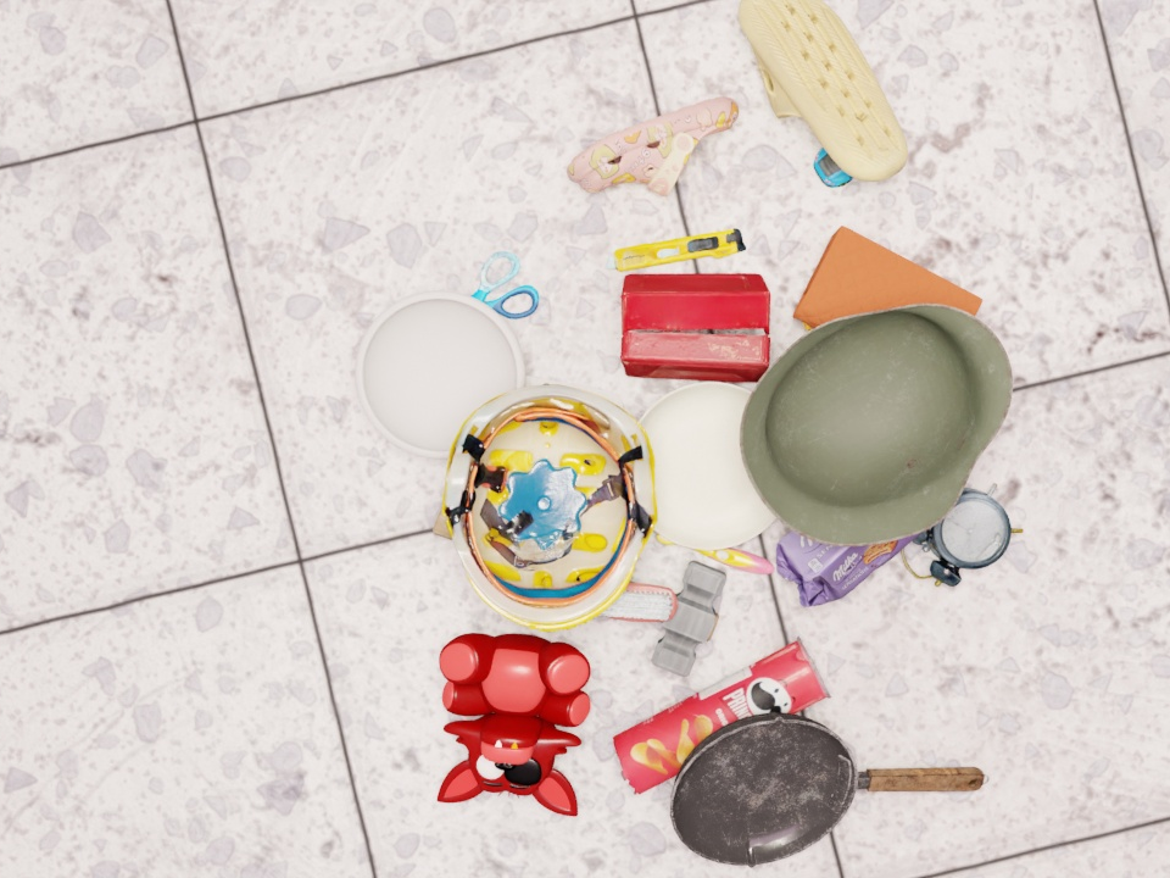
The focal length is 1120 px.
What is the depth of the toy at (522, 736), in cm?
118.0
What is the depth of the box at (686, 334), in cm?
117.2
